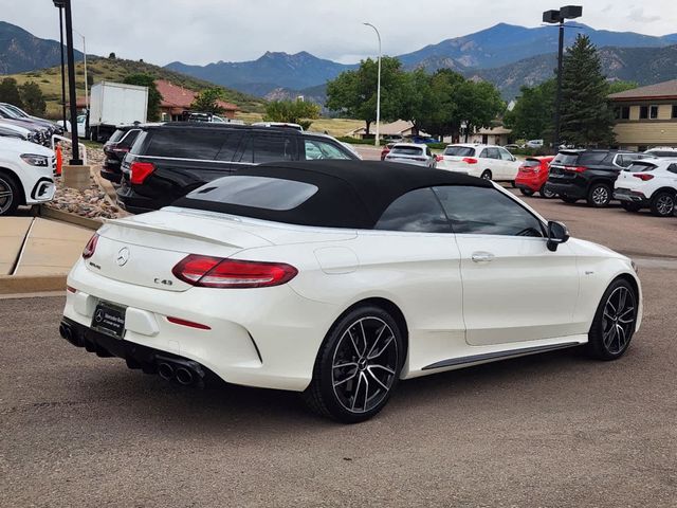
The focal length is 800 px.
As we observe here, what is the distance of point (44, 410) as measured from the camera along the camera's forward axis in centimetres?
479

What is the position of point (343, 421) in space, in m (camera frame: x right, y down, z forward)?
(0.03, 0.99, 4.71)

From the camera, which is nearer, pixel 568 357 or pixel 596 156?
pixel 568 357

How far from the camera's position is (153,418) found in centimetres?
470

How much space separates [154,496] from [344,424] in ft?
4.57

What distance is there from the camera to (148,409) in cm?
487

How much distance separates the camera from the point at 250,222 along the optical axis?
4.76m

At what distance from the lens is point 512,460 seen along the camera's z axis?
168 inches

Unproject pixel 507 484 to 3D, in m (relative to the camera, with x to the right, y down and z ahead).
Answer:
(0.84, 1.14, 3.97)

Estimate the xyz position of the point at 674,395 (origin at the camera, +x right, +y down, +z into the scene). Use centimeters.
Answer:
(239, 100, 568)

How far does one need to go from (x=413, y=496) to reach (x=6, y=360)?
3.45 meters

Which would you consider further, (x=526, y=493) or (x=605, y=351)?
(x=605, y=351)

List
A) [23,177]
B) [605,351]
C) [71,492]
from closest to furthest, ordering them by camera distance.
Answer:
[71,492], [605,351], [23,177]

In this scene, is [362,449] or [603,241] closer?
[362,449]

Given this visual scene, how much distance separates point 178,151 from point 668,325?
7357 mm

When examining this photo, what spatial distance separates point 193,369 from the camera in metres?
4.25

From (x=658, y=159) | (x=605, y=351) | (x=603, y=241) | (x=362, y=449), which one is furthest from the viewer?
(x=658, y=159)

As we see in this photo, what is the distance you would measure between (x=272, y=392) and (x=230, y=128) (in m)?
7.61

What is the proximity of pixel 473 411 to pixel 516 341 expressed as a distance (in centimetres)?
80

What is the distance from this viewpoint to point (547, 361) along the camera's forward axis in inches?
257

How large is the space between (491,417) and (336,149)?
27.1ft

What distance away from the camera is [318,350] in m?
4.48

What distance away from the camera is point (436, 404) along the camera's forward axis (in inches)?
207
